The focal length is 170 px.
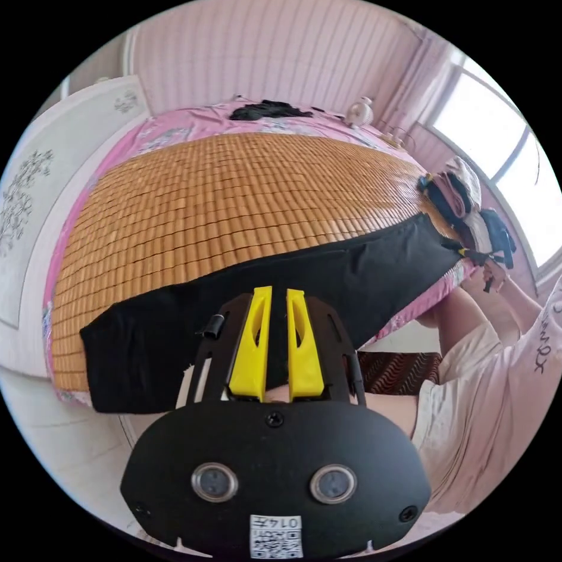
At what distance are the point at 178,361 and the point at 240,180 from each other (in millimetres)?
533

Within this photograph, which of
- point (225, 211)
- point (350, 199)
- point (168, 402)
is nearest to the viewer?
point (168, 402)

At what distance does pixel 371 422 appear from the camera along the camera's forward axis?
4.1cm

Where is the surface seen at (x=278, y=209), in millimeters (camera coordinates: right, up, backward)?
(-8, 198, -446)

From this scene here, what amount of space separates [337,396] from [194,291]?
0.32 m

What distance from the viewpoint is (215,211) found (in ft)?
1.36

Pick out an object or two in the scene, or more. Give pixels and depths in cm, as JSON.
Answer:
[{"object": "black pants", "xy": [327, 276], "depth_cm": 35.9}]

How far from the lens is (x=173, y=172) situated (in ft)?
1.58

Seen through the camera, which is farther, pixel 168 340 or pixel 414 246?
pixel 414 246

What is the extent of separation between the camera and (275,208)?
44.8cm

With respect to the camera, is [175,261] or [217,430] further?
[175,261]

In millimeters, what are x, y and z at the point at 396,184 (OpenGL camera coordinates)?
(633, 540, -710)

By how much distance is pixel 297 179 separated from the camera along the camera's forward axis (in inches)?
20.81

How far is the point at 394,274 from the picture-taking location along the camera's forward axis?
0.41 meters

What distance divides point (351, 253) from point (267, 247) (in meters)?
0.21

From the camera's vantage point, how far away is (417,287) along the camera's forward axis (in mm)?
415

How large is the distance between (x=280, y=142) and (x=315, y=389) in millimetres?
950

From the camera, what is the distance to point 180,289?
0.997ft
